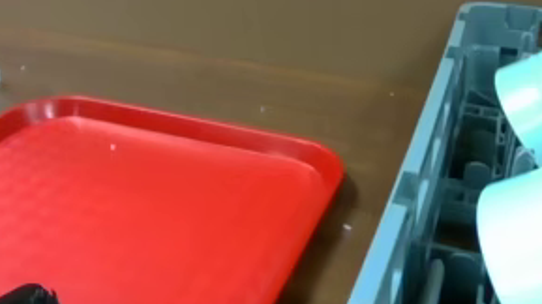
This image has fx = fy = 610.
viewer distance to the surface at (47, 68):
669 millimetres
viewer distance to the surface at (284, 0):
630 millimetres
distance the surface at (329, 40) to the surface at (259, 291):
337 millimetres
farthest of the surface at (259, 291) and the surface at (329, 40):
The surface at (329, 40)
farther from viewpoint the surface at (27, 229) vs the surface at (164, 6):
The surface at (164, 6)
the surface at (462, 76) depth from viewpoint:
471 millimetres
